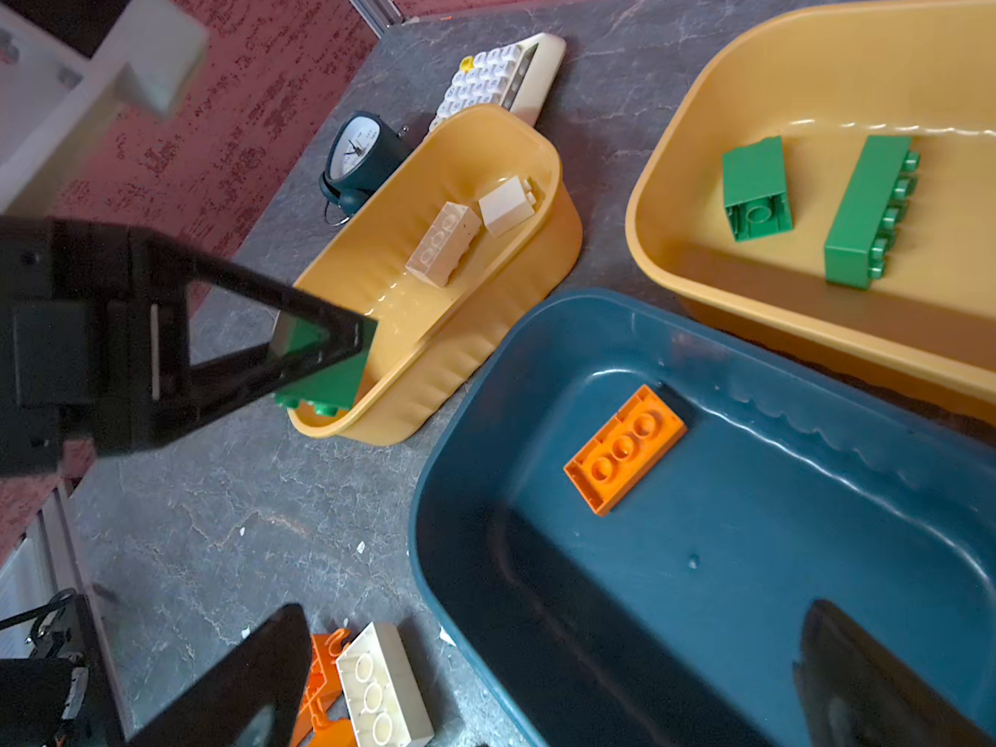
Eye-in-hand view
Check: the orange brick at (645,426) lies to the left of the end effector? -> nope
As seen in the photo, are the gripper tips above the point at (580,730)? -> Yep.
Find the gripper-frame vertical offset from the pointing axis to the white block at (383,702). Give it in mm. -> In the gripper frame, the vertical correction needed to align with the white block at (383,702) is 190mm down.
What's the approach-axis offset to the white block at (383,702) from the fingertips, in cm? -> It's 10.0cm.
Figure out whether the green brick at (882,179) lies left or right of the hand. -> I'm going with right.
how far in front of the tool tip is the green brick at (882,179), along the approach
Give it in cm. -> About 18.6cm.
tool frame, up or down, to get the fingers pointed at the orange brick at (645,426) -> In the gripper frame, the vertical direction toward the orange brick at (645,426) is down.
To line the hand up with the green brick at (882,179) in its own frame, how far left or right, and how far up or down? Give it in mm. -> In the gripper's own frame, pointing the fingers straight at the green brick at (882,179) calls for a shift of 159mm to the right and 52mm up.
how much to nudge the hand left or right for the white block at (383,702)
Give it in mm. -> Roughly 89mm to the left for the white block at (383,702).
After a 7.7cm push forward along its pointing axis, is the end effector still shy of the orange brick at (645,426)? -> yep
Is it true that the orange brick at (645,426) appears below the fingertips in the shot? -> Nope.
